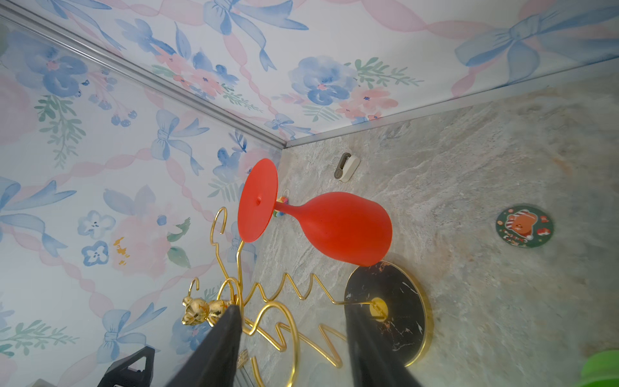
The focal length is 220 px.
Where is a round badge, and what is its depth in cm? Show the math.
Position in the image: (525, 227)
Endpoints: (524, 205), (524, 247)
Span in the image = 247 − 205 = 42 px
Physical span ≈ 5.0 cm
Depth = focal length × physical span / span in the image = 220 × 5.0 / 42 = 26.2 cm
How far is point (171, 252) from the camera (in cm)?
68.1
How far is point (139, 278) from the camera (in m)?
0.64
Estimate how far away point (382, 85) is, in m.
0.42
